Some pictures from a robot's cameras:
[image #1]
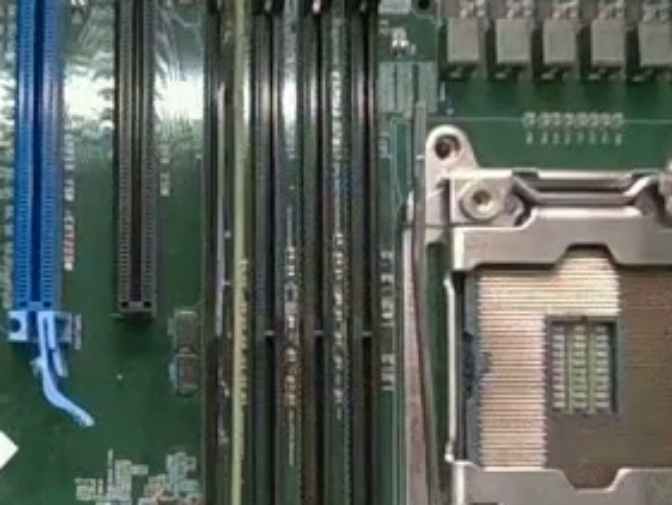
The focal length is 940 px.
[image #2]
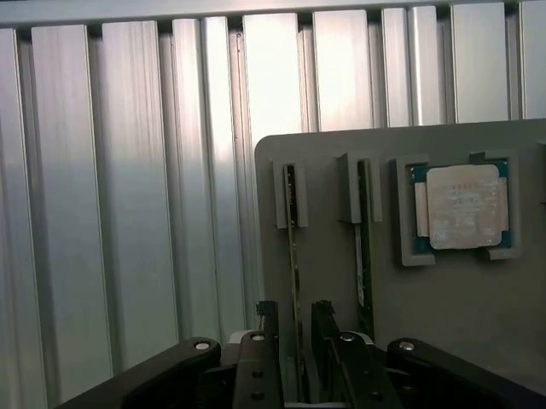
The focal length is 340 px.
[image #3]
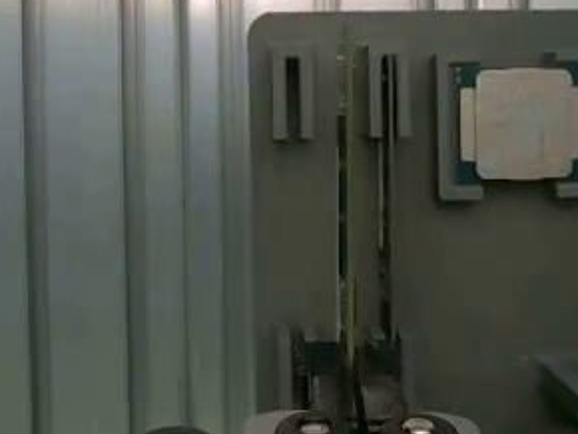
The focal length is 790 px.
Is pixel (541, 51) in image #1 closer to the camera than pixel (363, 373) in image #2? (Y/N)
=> N
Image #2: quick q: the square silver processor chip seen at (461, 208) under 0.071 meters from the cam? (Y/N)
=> N
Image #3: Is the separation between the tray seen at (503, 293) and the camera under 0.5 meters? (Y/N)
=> Y
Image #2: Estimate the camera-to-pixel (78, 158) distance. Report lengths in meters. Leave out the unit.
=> 0.191
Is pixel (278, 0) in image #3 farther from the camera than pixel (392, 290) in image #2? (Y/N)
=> Y
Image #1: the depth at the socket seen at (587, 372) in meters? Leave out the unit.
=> 0.214
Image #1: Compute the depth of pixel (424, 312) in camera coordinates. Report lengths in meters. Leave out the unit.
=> 0.208
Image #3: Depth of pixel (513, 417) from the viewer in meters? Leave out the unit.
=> 0.331
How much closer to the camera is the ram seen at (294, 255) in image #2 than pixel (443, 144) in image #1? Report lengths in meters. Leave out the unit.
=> 0.038
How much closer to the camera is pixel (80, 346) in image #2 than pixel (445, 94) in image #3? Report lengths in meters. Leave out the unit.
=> 0.108
